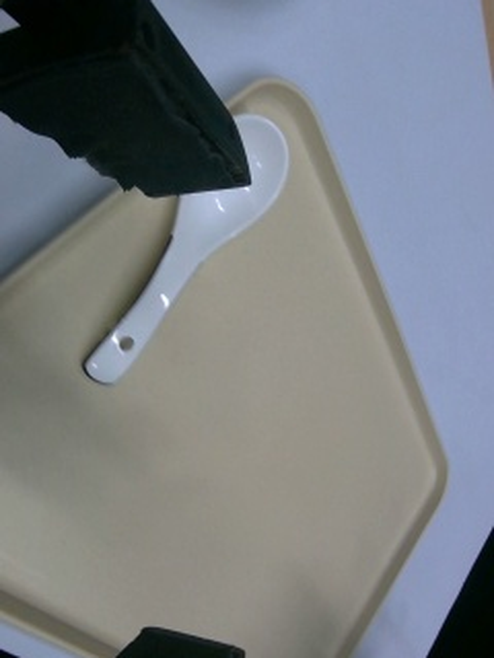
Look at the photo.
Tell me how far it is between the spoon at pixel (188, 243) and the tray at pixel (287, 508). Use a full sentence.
The distance from the spoon at pixel (188, 243) to the tray at pixel (287, 508) is 182 mm.
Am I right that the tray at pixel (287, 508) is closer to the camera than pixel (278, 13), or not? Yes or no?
no
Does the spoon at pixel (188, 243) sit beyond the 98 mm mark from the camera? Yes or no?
yes
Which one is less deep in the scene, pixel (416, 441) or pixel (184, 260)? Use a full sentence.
For pixel (416, 441) versus pixel (184, 260), closer to the camera is pixel (184, 260).
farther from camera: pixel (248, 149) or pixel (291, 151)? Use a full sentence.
Of pixel (248, 149) and pixel (291, 151), the one farther from the camera is pixel (291, 151).
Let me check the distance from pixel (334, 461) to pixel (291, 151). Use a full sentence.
Taking depth into account, pixel (334, 461) and pixel (291, 151) are 202 mm apart.
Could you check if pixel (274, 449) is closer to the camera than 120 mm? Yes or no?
no
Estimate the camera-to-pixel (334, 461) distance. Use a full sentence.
Pixel (334, 461) has a depth from the camera of 309 mm.
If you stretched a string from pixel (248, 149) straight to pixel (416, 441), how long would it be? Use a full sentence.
Measured in 3D, the distance from pixel (248, 149) to pixel (416, 441) is 286 mm.
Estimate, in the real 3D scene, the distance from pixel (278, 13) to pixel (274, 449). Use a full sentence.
From pixel (278, 13) to pixel (274, 449) it is 232 mm.
